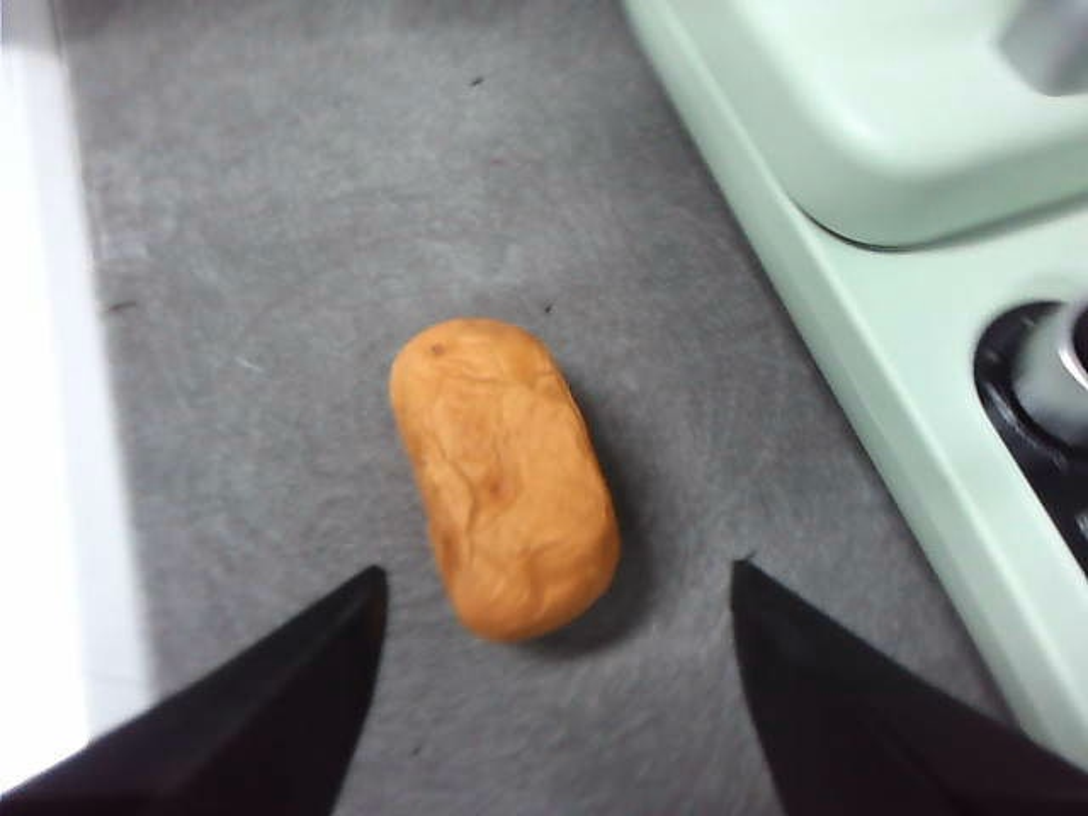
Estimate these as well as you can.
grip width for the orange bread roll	45 mm
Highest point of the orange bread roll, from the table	47 mm
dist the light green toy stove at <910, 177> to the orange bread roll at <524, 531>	128 mm
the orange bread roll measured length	87 mm
